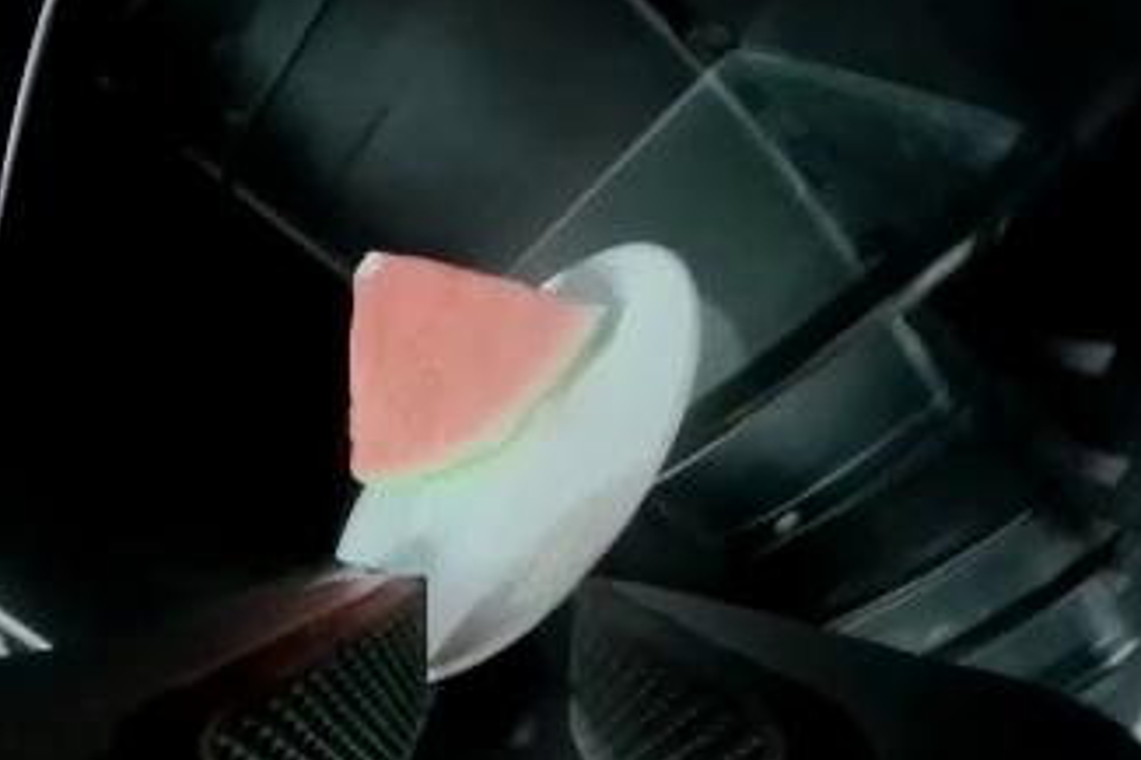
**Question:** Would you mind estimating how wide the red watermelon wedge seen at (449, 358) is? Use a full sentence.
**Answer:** A gripper closing on the red watermelon wedge seen at (449, 358) needs an opening of about 6.1 centimetres.

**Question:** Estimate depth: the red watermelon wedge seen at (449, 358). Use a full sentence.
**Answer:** The range from the camera to the red watermelon wedge seen at (449, 358) is 14.9 centimetres.

